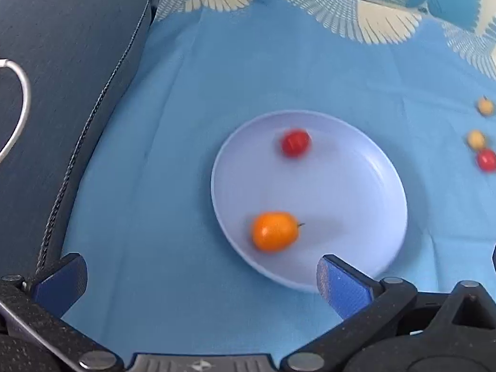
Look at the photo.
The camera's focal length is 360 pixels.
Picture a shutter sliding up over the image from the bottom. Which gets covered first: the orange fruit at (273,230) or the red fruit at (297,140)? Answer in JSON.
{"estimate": "the orange fruit"}
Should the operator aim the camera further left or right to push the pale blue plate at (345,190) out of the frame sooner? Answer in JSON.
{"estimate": "left"}
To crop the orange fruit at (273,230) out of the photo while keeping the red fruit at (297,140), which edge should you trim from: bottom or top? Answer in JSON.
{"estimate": "bottom"}
